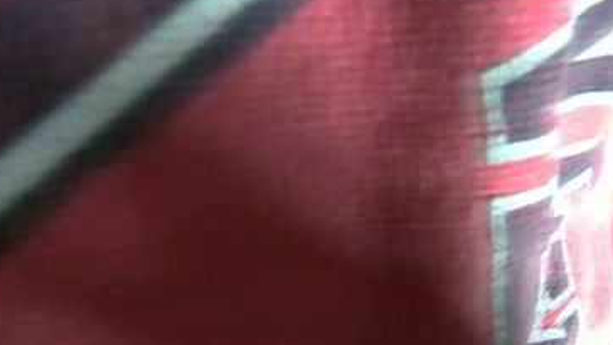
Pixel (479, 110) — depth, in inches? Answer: 2.5 inches from the camera.
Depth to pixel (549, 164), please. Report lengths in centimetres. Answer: About 7.1 centimetres.
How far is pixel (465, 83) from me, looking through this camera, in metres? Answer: Looks like 0.063 metres.
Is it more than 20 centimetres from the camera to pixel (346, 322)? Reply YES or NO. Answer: NO
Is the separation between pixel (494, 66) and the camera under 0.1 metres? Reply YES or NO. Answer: YES
